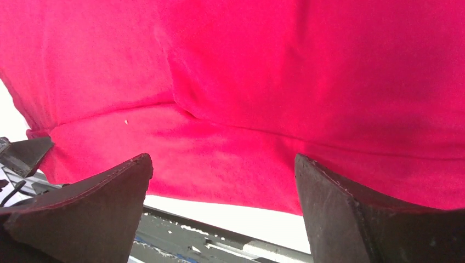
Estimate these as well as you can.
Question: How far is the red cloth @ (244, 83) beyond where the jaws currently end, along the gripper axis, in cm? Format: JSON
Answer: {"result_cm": 4.9}

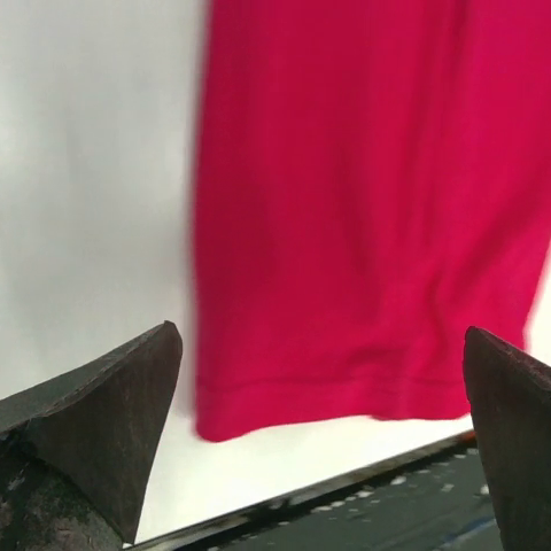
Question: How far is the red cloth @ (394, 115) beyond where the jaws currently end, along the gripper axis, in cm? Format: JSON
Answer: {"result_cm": 12.2}

